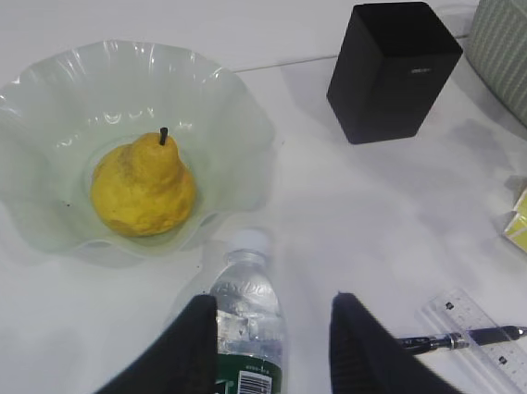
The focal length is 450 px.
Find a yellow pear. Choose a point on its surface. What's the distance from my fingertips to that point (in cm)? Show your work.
Where the fingertips would meet: pixel (275, 326), depth ≈ 12.0 cm
Yellow pear: pixel (143, 189), depth ≈ 30.8 cm
Forward = object depth − fingertip depth = 30.8 − 12.0 = 18.8 cm
Right of the fingertips ≈ -8.6 cm
Down from the fingertips ≈ -4.4 cm
Straight-line distance = √(forward² + right² + down²) = √(18.8² + (-8.6)² + (-4.4)²) = 21.1 cm
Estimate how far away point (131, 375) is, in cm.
8.0
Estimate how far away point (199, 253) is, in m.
0.354
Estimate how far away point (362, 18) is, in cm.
38.7
